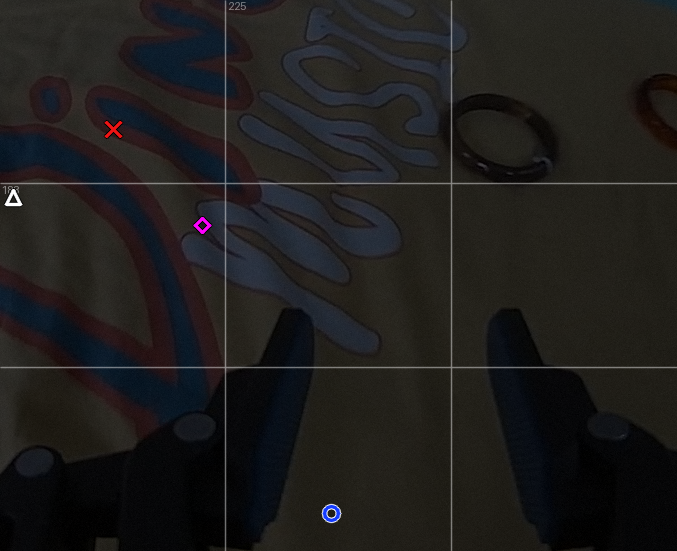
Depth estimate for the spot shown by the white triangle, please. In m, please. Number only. 0.282
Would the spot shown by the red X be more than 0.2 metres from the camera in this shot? yes
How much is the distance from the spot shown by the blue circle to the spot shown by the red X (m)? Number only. 0.243
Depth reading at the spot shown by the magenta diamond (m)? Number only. 0.276
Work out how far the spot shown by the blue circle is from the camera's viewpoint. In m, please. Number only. 0.222
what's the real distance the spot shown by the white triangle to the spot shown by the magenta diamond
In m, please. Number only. 0.124
